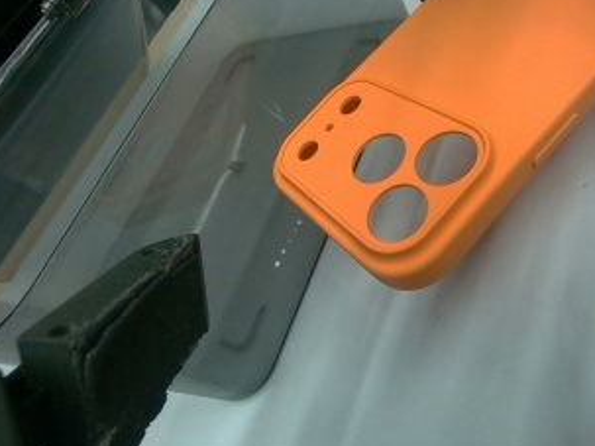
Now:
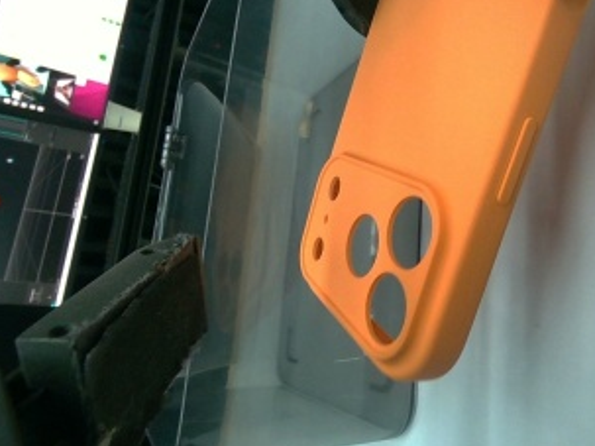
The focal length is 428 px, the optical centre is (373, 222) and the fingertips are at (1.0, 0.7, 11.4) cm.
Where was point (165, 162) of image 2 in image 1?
[49, 8]
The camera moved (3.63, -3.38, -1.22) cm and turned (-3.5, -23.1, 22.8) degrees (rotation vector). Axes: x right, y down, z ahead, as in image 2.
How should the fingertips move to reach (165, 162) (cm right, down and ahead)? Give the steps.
Match in image 1: (49, 8)
Lens distortion: small
Without the rotation = (49, 8) rotated by (3.5, 23.1, -22.8) degrees = (211, 110)
Shift in y = 110 − 162 = -52 px
Pixels from centre = 110 − 222 = -112 px
Depth = (focal length × move down − pixels from centre × move ahead) / shift = (428 × (-3.38) − (-112) × (-1.22)) / (-52) = (-1446.64 − 136.64) / (-52) = -1583.28 / (-52) = 30.4 cm
Right of the camera = (x − centre x) × depth / focal length = (165 − 373) × 30.4 / 428 = -14.8 cm
Down from the camera = (y − centre y) × depth / focal length = (162 − 222) × 30.4 / 428 = -4.3 cm
Offset = (right, down, depth) − fingertips = (-14.8, -4.3, 30.4) − (1.0, 0.7, 11.4) = (-15.8, -5.0, 19.0) cm
Would closing now pinch that exact spot? no
